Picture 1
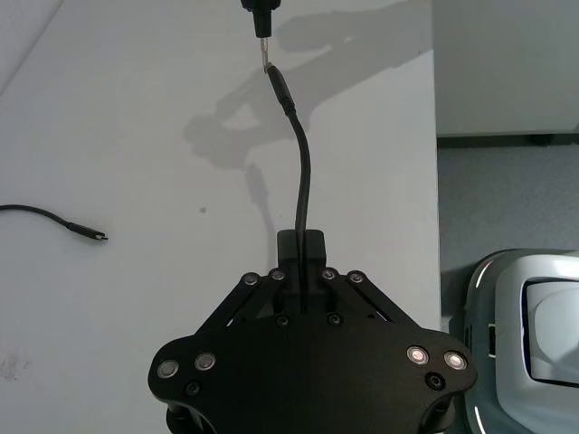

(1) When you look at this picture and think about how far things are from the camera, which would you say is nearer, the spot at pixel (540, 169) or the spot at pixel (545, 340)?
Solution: spot at pixel (545, 340)
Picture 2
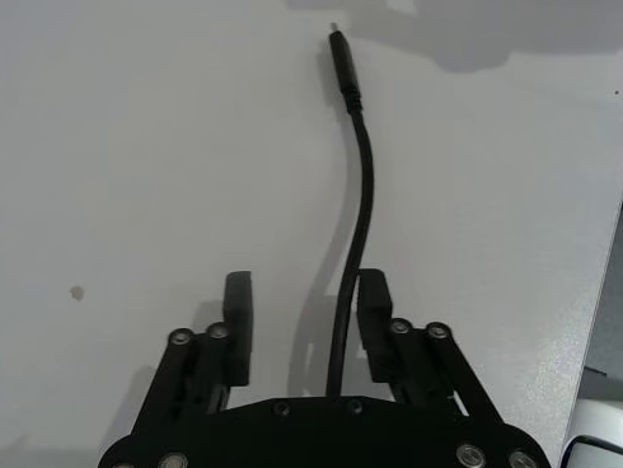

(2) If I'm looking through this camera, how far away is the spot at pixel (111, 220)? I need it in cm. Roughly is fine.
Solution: 21
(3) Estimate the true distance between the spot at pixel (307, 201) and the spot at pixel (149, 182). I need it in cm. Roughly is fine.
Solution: 7
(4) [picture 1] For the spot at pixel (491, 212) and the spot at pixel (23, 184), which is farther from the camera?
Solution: spot at pixel (491, 212)
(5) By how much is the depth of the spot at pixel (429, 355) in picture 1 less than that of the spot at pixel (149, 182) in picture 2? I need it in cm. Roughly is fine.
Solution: 11
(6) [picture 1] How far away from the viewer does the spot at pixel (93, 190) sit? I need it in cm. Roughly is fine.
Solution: 33
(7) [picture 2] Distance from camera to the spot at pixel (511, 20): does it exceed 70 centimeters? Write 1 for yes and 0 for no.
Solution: 0
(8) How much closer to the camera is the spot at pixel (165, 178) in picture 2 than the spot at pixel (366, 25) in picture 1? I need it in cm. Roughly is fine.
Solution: 24
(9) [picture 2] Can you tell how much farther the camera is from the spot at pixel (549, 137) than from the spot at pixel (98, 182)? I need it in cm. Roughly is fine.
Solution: 6
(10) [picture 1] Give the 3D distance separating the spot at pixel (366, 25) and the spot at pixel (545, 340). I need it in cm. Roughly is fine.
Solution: 61
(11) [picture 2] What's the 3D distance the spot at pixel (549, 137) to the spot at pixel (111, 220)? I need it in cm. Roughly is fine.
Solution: 23
